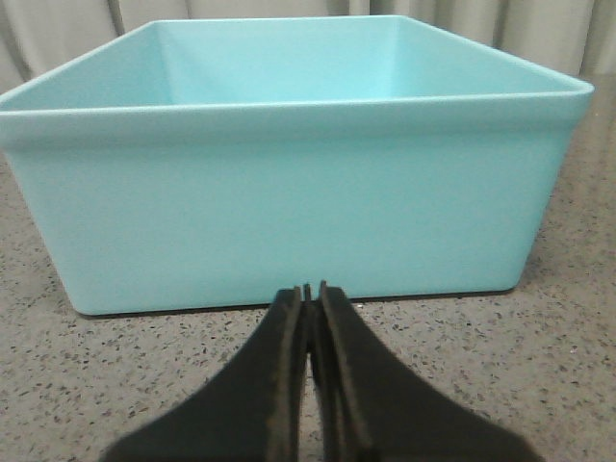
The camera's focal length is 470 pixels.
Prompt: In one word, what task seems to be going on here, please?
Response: Unclear

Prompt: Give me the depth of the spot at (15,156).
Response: 178 mm

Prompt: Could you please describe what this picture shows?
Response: A light turquoise, open-topped rectangular container sits on a speckled grey-brown surface, with a dark, blurry gripper at the bottom edge of the view.

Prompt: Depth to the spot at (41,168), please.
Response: 182 mm

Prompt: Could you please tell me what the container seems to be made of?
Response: Probably plastic

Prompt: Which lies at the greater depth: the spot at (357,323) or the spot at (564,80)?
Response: the spot at (564,80)

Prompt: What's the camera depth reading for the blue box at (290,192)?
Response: 196 mm

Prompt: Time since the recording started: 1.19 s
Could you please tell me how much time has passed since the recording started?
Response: 1.19 seconds have passed since the recording started.

